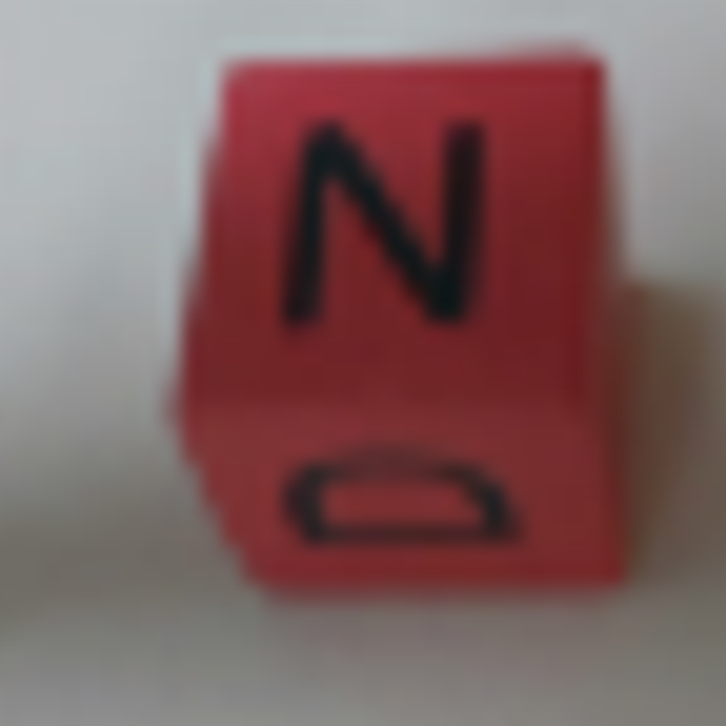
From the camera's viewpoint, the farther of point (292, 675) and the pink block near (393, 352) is point (292, 675).
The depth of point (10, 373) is 21.5 centimetres.
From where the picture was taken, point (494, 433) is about 16.7 centimetres away.
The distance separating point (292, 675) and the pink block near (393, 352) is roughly 4.1 centimetres.
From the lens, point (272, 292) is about 17.0 centimetres away.
